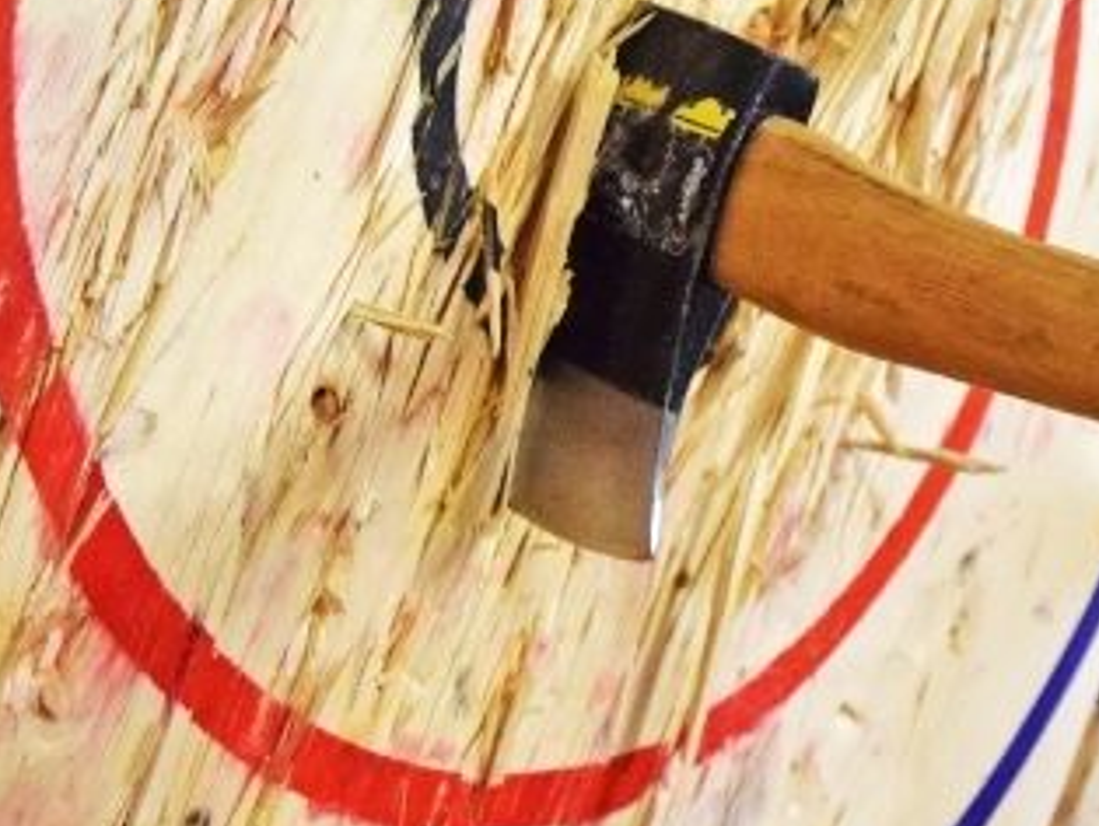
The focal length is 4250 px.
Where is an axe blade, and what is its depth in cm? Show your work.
Location: (645, 278)
Opposite edges: (575, 537), (708, 26)
Size in pixels = sqrt((708 - 575)^2 + (537 - 26)^2) = 528 px
True size: about 13.0 cm
Depth = focal length * true size / size in pixels = 4250 * 13.0 / 528 = 104.6 cm
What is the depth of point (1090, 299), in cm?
99.4
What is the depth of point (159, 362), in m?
0.987
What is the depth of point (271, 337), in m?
1.013
